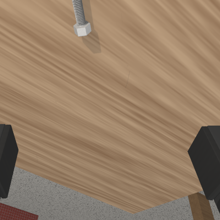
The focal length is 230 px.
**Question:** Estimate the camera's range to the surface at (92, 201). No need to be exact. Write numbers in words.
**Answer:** two hundred fifty-nine centimetres

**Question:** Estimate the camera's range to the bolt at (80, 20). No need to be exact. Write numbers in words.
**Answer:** eighteen centimetres

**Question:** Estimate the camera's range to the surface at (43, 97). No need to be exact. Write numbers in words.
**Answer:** twenty-six centimetres

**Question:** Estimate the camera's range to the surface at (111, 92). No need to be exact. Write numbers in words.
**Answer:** twenty-five centimetres

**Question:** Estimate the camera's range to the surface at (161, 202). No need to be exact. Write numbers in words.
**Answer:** forty-five centimetres

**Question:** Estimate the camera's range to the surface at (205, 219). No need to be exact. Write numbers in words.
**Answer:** two hundred thirteen centimetres

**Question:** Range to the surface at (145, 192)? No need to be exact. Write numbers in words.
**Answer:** forty-two centimetres

